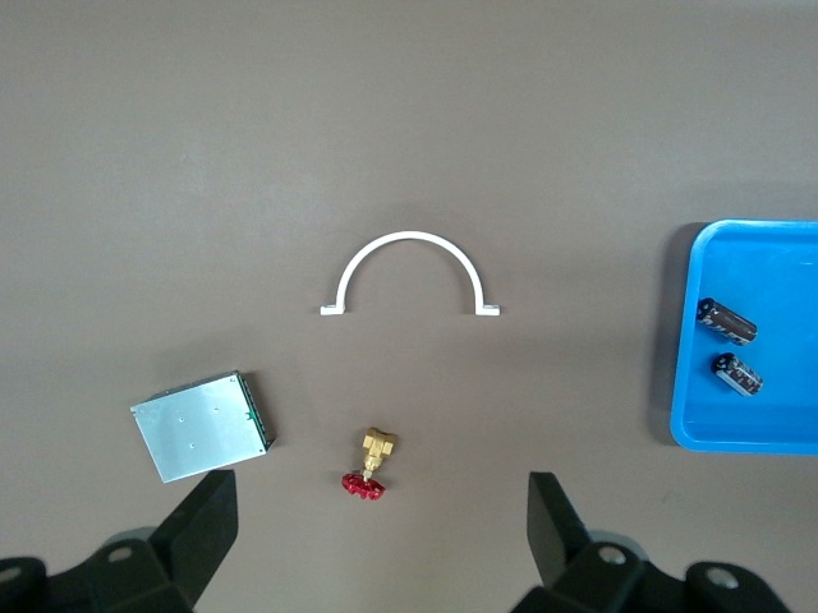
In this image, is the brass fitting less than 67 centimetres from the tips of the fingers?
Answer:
Yes
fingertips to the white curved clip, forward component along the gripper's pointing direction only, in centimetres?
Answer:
38.7 centimetres
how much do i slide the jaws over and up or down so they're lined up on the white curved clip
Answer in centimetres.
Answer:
Left by 7.7 centimetres, up by 3.1 centimetres
